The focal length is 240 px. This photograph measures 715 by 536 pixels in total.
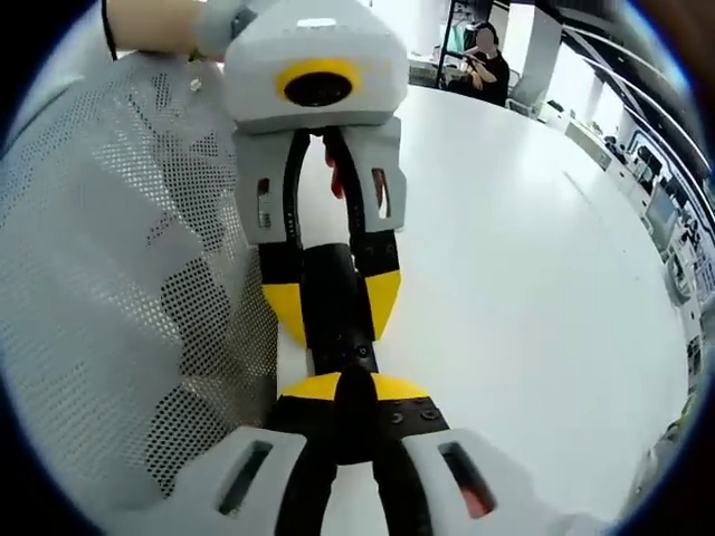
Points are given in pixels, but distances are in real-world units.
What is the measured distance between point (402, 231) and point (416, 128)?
0.867 feet

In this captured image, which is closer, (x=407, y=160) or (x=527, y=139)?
(x=407, y=160)

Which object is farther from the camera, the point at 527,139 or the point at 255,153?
the point at 527,139

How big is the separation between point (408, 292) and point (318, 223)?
0.332 ft

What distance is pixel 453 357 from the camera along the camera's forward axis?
0.147 metres

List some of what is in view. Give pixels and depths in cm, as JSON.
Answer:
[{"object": "black remote", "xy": [335, 297], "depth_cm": 14.7}]

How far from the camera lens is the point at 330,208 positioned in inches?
8.84

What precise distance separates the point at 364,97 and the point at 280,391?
16.1cm

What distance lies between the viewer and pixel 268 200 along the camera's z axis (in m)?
0.105

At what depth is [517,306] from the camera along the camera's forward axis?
0.555 ft

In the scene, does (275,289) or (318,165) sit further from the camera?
(318,165)

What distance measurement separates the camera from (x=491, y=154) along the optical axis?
32.6cm

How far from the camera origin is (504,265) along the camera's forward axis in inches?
7.61

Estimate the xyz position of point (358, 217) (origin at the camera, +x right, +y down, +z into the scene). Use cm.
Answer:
(0.1, -2.6, 11.7)

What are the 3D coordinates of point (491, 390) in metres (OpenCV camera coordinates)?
(0.097, 0.087, 0.132)

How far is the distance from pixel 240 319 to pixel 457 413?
0.166 metres

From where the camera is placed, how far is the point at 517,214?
0.780 ft

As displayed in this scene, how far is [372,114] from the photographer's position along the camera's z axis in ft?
0.265
